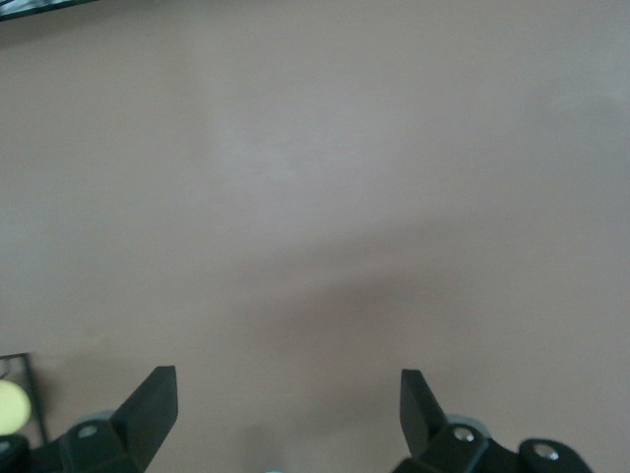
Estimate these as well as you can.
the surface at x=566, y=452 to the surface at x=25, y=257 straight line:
67.3 cm.
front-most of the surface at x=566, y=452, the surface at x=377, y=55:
The surface at x=566, y=452.
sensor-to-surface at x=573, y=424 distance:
59.3 cm.
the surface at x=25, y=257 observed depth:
55.4 cm.
